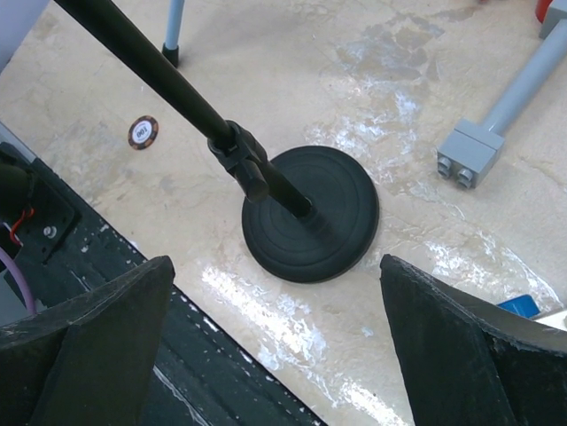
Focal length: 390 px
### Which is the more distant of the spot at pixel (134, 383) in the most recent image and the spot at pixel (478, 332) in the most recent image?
the spot at pixel (134, 383) in the most recent image

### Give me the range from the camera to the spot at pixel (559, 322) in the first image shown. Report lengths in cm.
22 cm

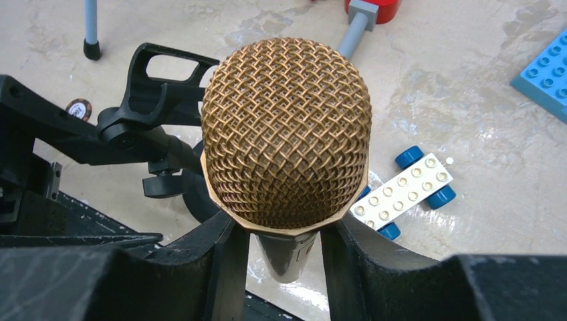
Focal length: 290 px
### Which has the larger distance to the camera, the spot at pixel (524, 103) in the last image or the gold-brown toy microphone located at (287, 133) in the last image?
the spot at pixel (524, 103) in the last image

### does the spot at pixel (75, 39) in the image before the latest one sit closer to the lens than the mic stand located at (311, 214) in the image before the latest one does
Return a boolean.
false

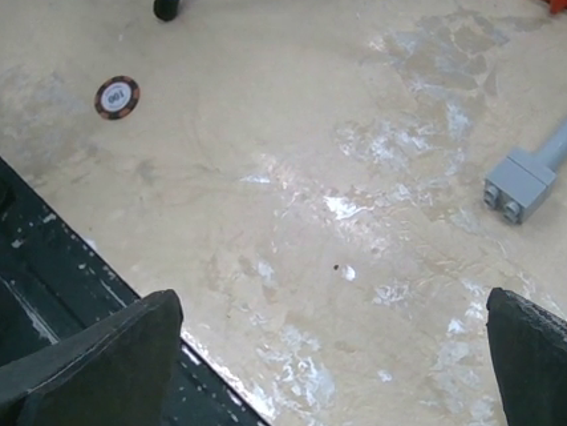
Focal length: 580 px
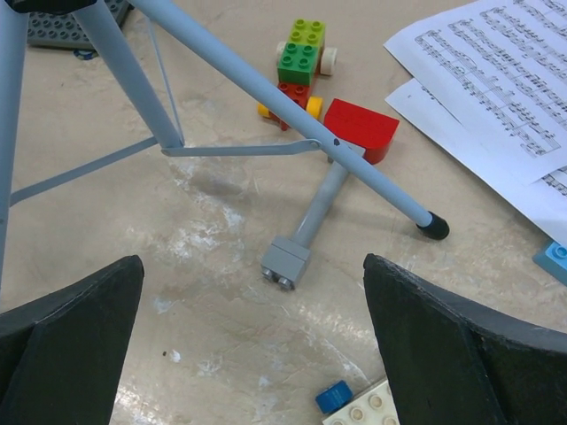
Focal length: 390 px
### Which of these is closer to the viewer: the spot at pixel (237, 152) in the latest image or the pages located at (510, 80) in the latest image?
the spot at pixel (237, 152) in the latest image

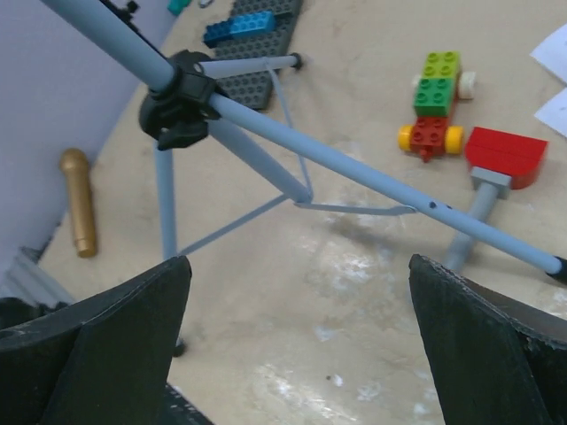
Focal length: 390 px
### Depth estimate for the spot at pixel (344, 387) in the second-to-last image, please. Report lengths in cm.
28 cm

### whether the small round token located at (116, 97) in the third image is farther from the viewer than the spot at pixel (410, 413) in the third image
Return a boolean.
true

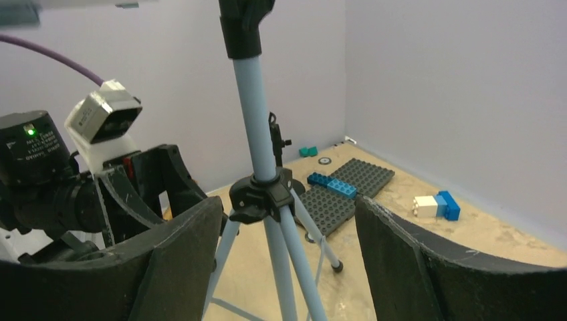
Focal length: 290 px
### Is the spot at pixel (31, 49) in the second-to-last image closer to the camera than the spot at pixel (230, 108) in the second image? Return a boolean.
false

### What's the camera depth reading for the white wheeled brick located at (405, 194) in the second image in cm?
27 cm

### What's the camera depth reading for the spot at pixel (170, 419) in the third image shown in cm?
38 cm

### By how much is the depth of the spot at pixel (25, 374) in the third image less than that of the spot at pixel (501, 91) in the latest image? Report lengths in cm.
45 cm

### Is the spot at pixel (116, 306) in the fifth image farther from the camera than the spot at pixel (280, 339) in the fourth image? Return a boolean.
false

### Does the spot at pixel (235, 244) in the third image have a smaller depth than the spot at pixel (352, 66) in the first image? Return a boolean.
false

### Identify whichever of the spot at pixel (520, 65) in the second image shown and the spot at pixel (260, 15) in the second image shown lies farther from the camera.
the spot at pixel (260, 15) in the second image shown

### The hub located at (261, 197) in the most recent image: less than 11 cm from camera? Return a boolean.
false

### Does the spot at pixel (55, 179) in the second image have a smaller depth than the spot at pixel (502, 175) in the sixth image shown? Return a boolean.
true

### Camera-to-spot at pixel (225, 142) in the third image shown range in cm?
45 cm

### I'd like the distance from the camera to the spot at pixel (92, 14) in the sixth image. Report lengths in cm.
57 cm

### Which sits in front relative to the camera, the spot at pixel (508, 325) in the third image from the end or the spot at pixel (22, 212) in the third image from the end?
the spot at pixel (508, 325) in the third image from the end

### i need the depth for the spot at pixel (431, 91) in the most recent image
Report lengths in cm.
67 cm

